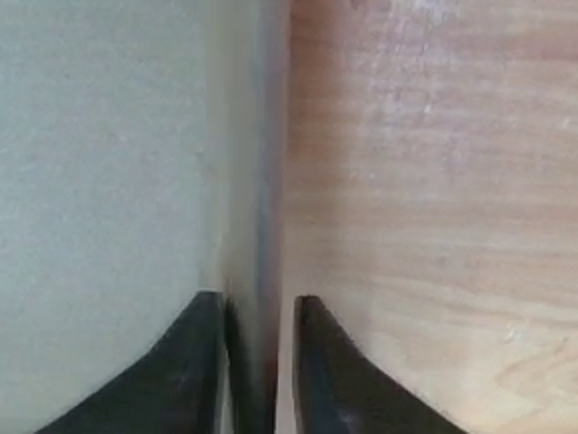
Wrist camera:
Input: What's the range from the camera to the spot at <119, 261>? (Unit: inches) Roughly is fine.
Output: 7
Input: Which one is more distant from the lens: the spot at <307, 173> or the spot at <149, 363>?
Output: spot at <307, 173>
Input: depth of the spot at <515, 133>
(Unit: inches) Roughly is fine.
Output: 6
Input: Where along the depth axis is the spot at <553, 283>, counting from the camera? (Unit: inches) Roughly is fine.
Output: 7
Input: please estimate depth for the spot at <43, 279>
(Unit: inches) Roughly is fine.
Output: 7
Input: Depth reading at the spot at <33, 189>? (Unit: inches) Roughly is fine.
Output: 6
